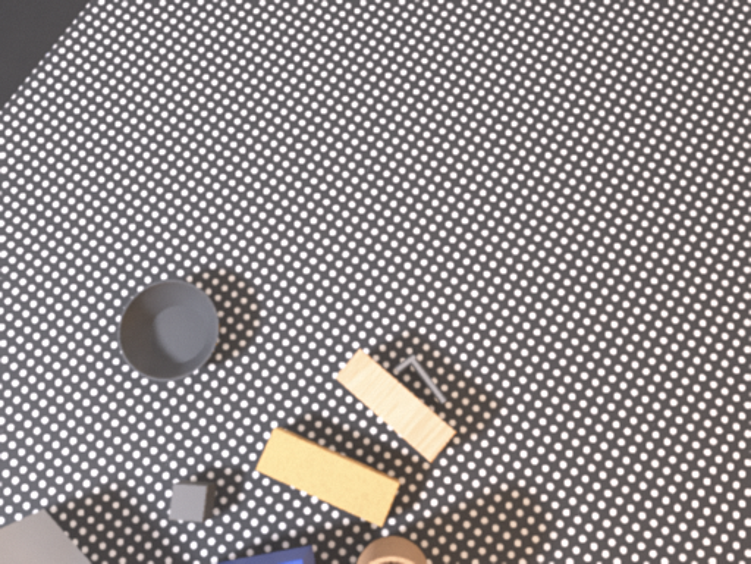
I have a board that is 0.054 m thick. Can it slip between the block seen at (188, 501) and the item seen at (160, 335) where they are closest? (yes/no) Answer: Yes
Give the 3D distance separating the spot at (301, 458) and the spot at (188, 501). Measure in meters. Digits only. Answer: 0.095
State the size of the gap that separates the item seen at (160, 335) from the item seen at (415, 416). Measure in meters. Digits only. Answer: 0.104
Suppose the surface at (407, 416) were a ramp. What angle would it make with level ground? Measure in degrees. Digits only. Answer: 0
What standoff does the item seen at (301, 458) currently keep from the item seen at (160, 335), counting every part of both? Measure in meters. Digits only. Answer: 0.078
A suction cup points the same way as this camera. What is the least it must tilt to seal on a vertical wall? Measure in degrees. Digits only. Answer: 77
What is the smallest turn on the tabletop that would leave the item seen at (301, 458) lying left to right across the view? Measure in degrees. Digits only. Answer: 23
